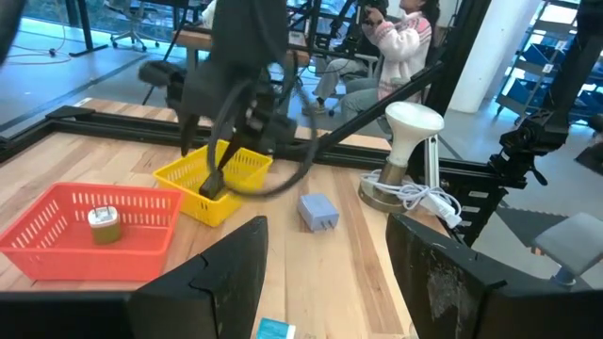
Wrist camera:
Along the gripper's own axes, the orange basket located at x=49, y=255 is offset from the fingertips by 255 mm to the left, 119 mm down and 148 mm forward.
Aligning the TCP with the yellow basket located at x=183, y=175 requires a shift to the left.
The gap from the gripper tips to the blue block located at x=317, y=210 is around 352 mm.
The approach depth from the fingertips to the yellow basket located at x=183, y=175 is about 342 mm.
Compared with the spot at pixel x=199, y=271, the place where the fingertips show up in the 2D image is higher.
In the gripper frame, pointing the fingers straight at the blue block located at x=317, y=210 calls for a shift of 9 mm to the right and 155 mm down.
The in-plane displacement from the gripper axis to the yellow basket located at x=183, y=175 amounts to 197 mm to the left and 109 mm down.
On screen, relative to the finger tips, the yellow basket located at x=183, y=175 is higher.
